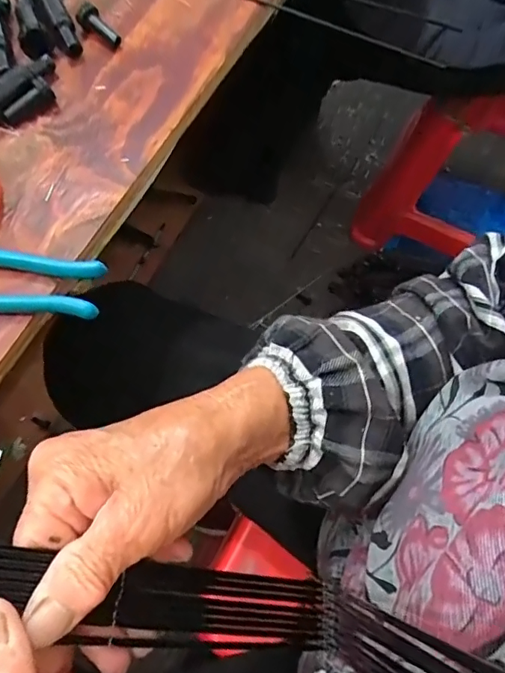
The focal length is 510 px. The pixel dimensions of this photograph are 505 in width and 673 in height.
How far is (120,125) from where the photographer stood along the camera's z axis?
1.225 feet

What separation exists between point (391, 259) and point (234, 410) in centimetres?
88.3

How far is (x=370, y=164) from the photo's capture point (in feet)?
4.596

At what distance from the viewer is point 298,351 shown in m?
0.261

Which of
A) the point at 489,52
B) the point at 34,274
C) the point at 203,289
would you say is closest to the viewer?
the point at 34,274

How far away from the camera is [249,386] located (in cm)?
24.5

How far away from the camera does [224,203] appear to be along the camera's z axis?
130.2cm

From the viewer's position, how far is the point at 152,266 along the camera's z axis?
1.249 metres

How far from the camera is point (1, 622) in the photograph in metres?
0.182

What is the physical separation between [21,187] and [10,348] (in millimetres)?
116

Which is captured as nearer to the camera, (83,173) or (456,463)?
(456,463)

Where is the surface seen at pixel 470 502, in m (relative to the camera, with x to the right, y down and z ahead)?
(0.091, 0.070, 0.216)

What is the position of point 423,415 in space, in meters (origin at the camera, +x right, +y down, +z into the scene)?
(0.096, 0.044, 0.286)

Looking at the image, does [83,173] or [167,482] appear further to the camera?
[83,173]

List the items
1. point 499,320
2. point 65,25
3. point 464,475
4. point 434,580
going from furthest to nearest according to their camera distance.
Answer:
point 65,25 > point 499,320 > point 464,475 > point 434,580

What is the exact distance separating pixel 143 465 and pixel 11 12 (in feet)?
1.295

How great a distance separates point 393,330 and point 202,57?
0.907ft

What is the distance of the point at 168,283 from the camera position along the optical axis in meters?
1.271

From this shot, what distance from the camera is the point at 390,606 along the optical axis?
0.803 feet

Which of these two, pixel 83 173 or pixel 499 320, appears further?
pixel 83 173

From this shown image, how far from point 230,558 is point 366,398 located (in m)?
0.344

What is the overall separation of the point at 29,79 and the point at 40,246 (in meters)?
0.136

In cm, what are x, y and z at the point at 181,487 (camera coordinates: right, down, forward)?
(-2.9, 6.2, 20.8)
